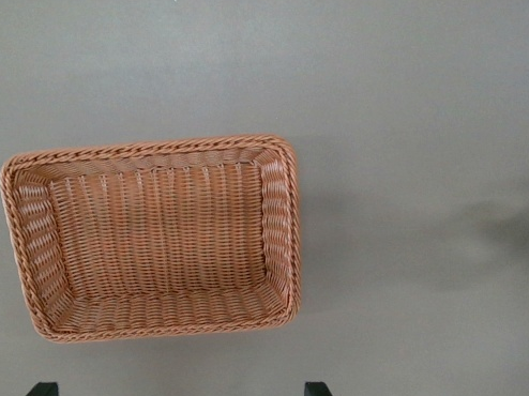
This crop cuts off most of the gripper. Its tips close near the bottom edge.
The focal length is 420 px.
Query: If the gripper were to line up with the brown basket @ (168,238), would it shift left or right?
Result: Left, no doubt.
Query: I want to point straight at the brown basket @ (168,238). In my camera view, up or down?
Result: It's up.
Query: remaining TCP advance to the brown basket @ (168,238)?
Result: Roughly 393 mm ahead of the tips.
